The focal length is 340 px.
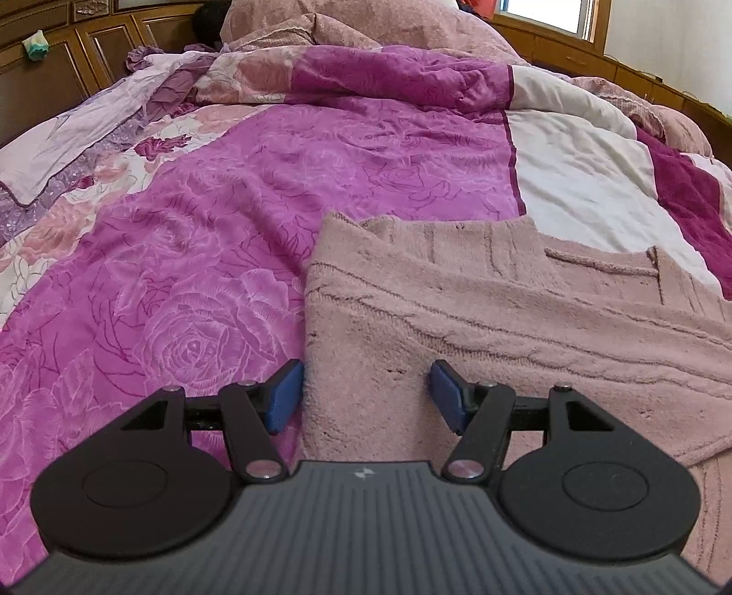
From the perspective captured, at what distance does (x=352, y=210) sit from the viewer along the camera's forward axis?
282 millimetres

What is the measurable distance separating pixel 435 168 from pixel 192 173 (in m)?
0.270

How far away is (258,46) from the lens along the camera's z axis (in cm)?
65.8

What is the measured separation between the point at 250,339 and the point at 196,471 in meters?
0.129

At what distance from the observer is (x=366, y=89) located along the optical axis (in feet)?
1.680

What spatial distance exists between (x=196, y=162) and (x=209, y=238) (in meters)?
0.180

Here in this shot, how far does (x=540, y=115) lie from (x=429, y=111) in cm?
20.3

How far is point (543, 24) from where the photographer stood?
1.741 metres

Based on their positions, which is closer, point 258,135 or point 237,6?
point 258,135

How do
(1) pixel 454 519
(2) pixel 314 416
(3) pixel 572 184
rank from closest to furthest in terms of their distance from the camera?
1. (1) pixel 454 519
2. (2) pixel 314 416
3. (3) pixel 572 184

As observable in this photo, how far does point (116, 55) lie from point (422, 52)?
0.953 meters

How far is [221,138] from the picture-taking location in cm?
43.5

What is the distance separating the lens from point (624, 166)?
0.413 metres

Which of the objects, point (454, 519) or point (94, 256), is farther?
point (94, 256)

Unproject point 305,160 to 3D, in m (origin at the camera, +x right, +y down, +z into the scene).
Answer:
(-0.062, -0.131, 0.336)

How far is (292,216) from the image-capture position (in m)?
0.260

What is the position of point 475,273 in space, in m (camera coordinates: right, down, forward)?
(0.075, -0.009, 0.226)

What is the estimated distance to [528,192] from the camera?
341 millimetres

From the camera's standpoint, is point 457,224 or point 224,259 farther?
point 457,224

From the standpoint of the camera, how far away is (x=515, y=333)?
0.176 metres

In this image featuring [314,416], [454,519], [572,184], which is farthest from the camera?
[572,184]

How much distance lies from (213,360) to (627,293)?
30.9 cm

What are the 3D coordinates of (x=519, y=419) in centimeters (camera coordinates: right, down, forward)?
(4.6, 4.0, 9.0)
